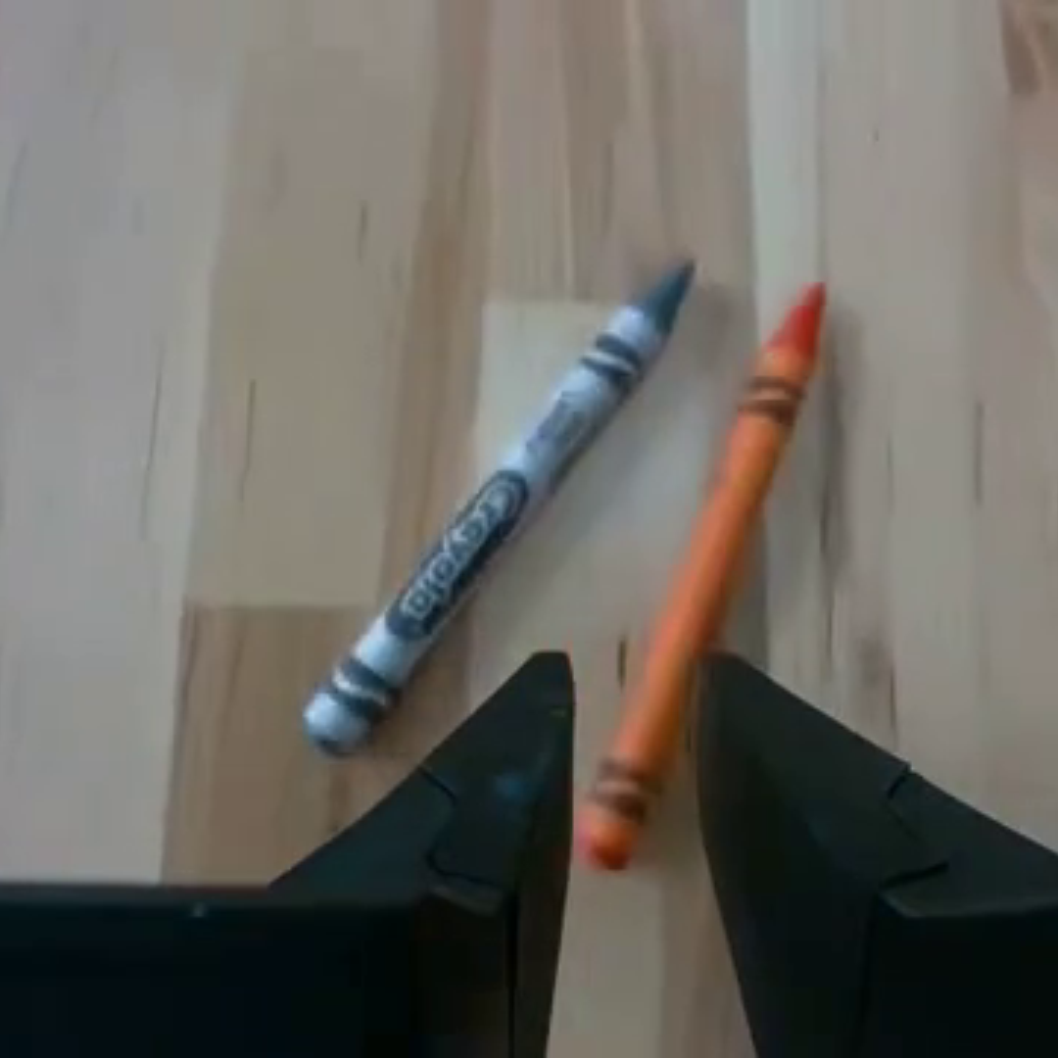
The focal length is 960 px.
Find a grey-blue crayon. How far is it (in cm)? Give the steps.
Position in the image: (492, 530)
Edges: (318, 744), (690, 266)
Size in pixels = √((690 − 318)² + (744 − 266)²) = 606 px
Physical size ≈ 9.1 cm
Depth = focal length × physical size / size in pixels = 960 × 9.1 / 606 = 14.4 cm
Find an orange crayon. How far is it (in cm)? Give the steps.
Position in the image: (706, 574)
Edges: (595, 864), (823, 284)
Size in pixels = √((823 − 595)² + (864 − 284)²) = 623 px
Physical size ≈ 9.5 cm
Depth = focal length × physical size / size in pixels = 960 × 9.5 / 623 = 14.6 cm
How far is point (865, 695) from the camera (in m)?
0.140
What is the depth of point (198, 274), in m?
0.156
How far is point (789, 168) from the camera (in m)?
0.159
